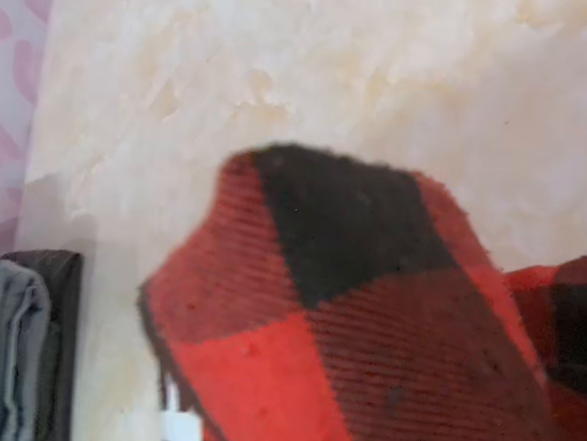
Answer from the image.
The distance between the lens and the spot at (43, 389) is 49.3 centimeters.
The spot at (543, 170) sits 20.4 centimeters from the camera.
The distance separating the spot at (186, 4) and the spot at (566, 135) is roughly 32.7 centimeters.
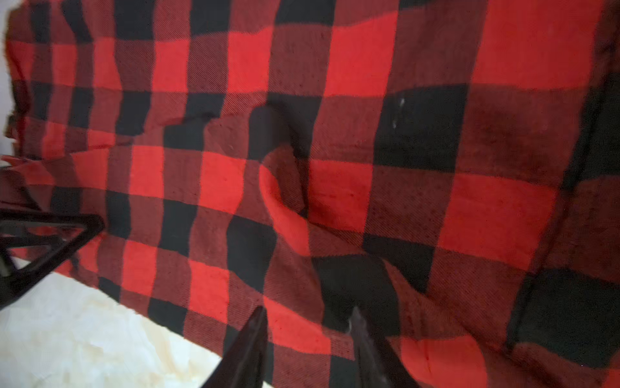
The distance between the lens and the spot at (136, 363) is 21.1 centimeters.
The spot at (463, 339) sits 10.6 centimeters from the camera.
The distance separating the spot at (139, 267) and the spot at (192, 277) is roughly 6.1 centimeters.
